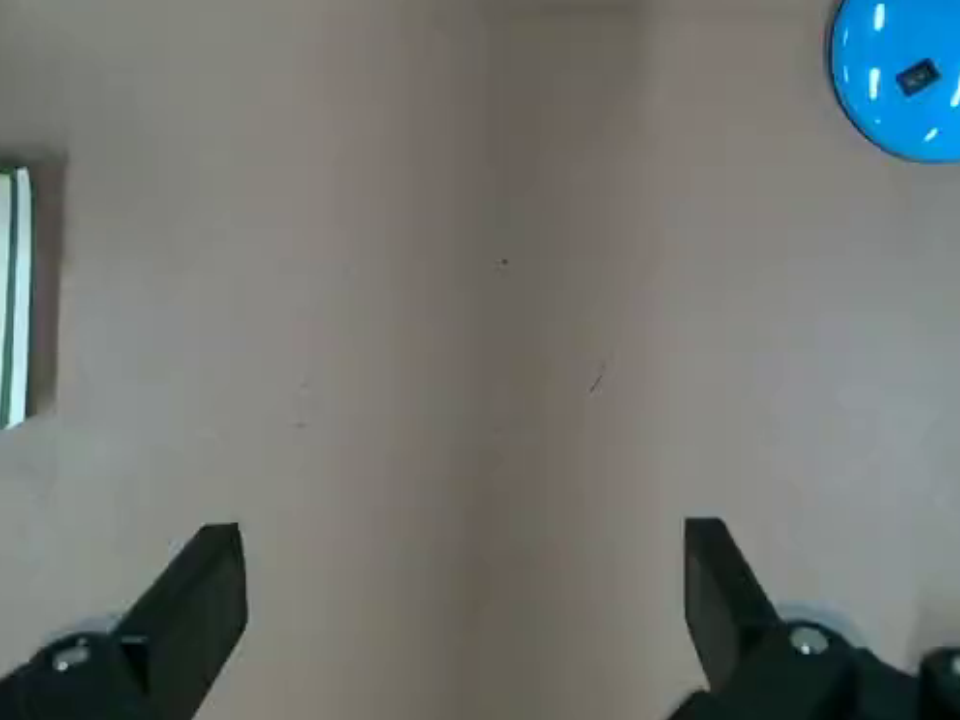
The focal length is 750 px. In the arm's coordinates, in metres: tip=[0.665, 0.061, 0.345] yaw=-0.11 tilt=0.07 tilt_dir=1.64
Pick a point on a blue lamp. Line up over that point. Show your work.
Blue lamp: at (945, 35)
Where the gripper would land: (507, 322)
Error right in the image ≈ 0.269 m
Error up in the image ≈ 0.177 m
Image right, in the arm's axes = (cos(yaw), sin(yaw)) = (cos(-0.11), sin(-0.11)) = (0.994, -0.110)
Image up, in the arm's axes = (-sin(yaw), cos(yaw)) = (0.110, 0.994)
Move = error right × image right + error up × image up = 0.269 × (0.994, -0.110) + 0.177 × (0.110, 0.994) = (0.287, 0.146) m
New position = tip + move = (0.665, 0.061) + (0.287, 0.146) = (0.952, 0.207) m
Distance to move = √(0.287² + 0.146²) = 0.322 m
Lined up already (within 0.02 m)? 0.322 ≥ 0.02, so no
